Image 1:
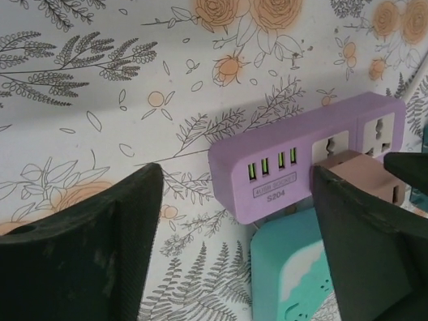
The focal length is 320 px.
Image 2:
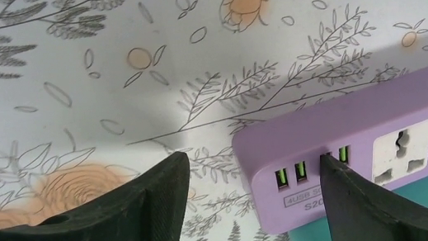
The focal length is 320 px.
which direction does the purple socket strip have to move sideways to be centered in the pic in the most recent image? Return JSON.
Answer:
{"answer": "left"}
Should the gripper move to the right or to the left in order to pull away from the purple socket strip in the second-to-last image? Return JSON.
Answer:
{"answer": "left"}
